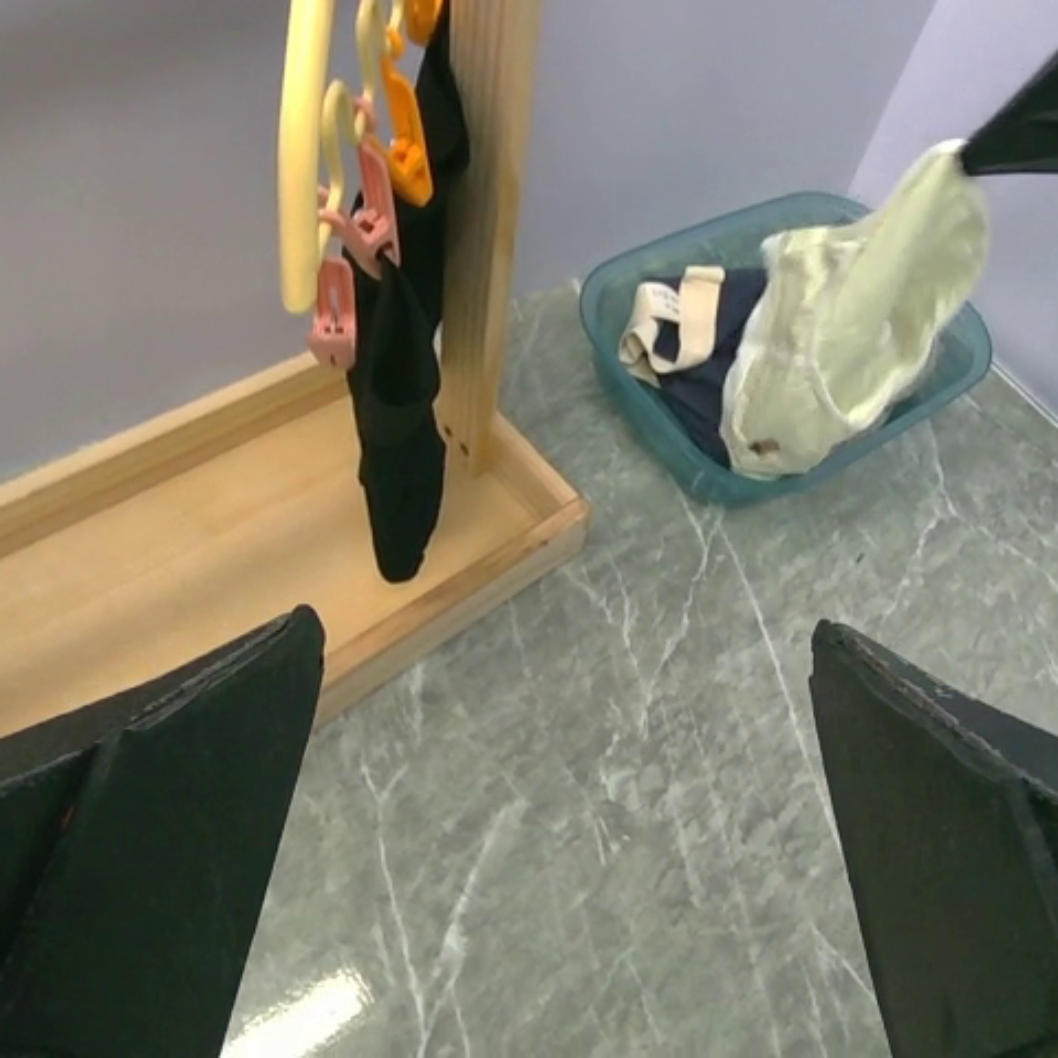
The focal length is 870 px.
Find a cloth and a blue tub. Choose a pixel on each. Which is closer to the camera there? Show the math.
Cloth: pixel (854, 309), depth ≈ 48.7 cm
Blue tub: pixel (726, 241), depth ≈ 77.6 cm
Comparison: 48.7 < 77.6
Closer: cloth
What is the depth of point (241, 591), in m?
0.585
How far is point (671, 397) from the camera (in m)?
0.739
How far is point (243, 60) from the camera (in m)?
0.504
